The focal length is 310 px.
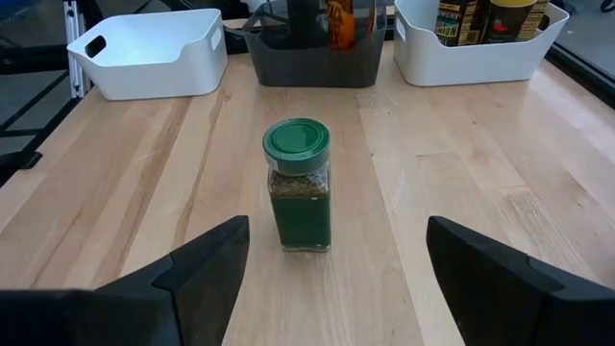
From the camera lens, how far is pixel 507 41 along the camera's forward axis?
0.400 m

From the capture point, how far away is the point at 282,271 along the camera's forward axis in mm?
253

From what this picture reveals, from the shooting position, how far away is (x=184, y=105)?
0.450 meters

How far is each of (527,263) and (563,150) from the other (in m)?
0.342

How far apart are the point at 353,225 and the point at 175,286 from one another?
0.754ft

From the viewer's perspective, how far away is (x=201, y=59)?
0.428 m

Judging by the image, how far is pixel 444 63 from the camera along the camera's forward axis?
411 millimetres

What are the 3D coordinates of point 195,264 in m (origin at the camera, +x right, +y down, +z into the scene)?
(-0.025, 0.020, 0.069)

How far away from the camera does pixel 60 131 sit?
16.67 inches

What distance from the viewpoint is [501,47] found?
39.5cm

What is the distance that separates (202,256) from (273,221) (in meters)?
0.217

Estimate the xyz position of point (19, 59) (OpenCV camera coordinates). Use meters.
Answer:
(-0.533, -0.214, 0.570)

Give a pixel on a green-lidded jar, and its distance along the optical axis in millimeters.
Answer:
(299, 183), 206 millimeters

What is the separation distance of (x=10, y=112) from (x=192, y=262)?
2.788 meters

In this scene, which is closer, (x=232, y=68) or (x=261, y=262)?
(x=261, y=262)

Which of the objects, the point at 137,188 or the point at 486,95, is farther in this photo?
the point at 486,95

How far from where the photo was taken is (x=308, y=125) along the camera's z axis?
212 millimetres
